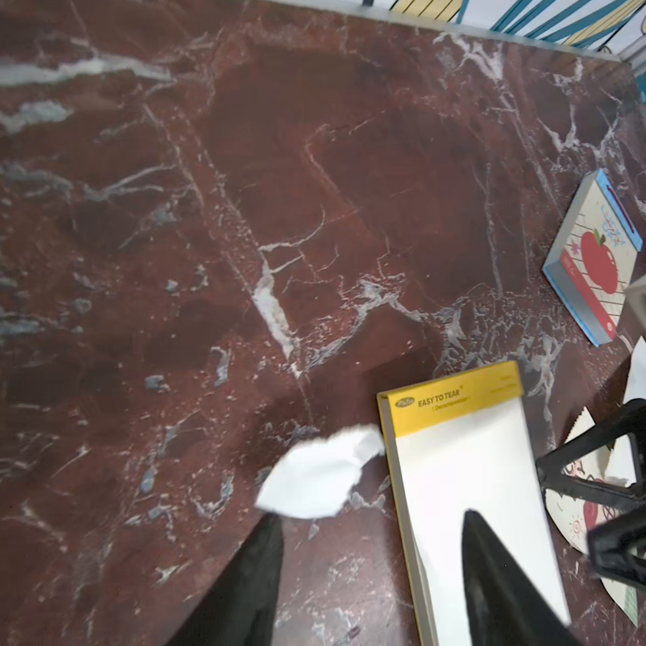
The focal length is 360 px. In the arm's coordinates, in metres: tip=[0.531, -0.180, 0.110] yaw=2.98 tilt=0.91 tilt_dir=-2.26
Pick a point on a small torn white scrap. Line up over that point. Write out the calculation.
Small torn white scrap: pixel (318, 475)
Spot straight below the gripper: (271, 488)
Error right in the image ≈ 0.022 m
Error up in the image ≈ 0.005 m
Image right, in the arm's axes = (cos(yaw), sin(yaw)) = (cos(2.98), sin(2.98)) = (-0.987, 0.161)
Image up, in the arm's axes = (-sin(yaw), cos(yaw)) = (-0.161, -0.987)
Move = error right × image right + error up × image up = 0.022 × (-0.987, 0.161) + 0.005 × (-0.161, -0.987) = (-0.023, -0.001) m
Target = tip + move = (0.531, -0.180) + (-0.023, -0.001) = (0.508, -0.181) m
Length of the move = √((-0.023)² + (-0.001)²) = 0.023 m
Lined up already (within 0.02 m)? 0.023 ≥ 0.02, so no
